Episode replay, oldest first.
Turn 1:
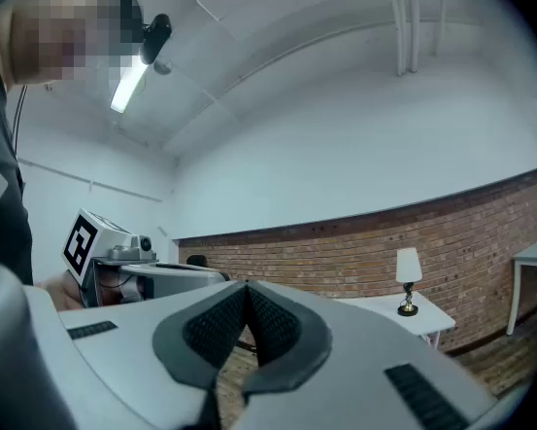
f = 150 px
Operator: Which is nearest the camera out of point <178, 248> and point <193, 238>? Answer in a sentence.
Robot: Measured from the camera, the closer of point <178, 248> and point <193, 238> is point <193, 238>.
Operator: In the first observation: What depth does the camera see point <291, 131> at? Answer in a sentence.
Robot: The z-distance from the camera to point <291, 131> is 1.45 m.
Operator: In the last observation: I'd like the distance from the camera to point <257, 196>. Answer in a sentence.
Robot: From the lens, point <257, 196> is about 1.52 m away.
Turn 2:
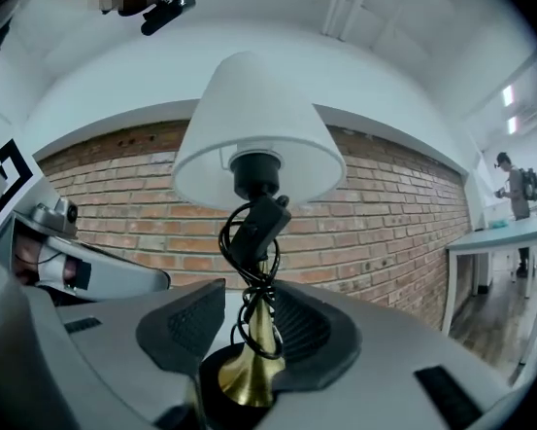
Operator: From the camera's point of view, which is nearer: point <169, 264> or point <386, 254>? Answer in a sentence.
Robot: Between point <169, 264> and point <386, 254>, the one closer to the camera is point <169, 264>.
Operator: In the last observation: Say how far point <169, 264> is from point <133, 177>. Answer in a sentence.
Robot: The real-world distance between point <169, 264> and point <133, 177> is approximately 0.39 m.
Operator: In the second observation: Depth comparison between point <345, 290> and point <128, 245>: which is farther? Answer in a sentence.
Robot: Of point <345, 290> and point <128, 245>, the one sitting further away is point <345, 290>.
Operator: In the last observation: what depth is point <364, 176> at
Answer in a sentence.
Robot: The camera is separated from point <364, 176> by 0.63 m.
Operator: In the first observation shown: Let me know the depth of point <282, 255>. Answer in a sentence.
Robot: The distance between the lens and point <282, 255> is 1.44 m.
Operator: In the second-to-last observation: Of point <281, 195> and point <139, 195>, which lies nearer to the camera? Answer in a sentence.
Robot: Weighing point <281, 195> against point <139, 195> for camera distance, the nearer is point <281, 195>.
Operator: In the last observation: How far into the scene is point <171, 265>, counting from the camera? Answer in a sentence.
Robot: In camera coordinates, point <171, 265> has a depth of 0.42 m.
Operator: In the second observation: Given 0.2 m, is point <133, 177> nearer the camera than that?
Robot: nope
